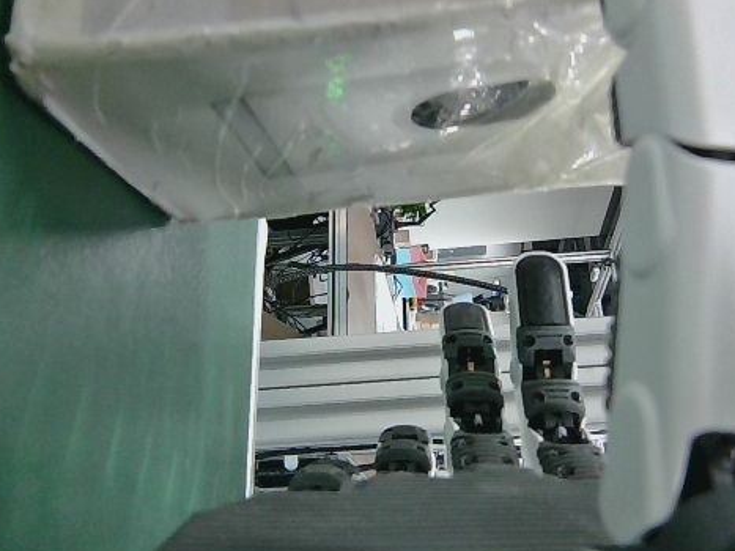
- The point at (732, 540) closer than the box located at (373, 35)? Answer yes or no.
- Yes.
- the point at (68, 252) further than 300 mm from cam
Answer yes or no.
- No.
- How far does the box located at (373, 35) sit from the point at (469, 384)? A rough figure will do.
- Around 124 mm.
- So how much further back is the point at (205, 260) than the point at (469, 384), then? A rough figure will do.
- Around 35 mm.
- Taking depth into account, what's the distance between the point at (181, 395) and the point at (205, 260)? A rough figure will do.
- Around 52 mm.
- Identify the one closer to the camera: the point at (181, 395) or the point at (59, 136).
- The point at (59, 136).
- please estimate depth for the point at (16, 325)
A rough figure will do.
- Around 142 mm.
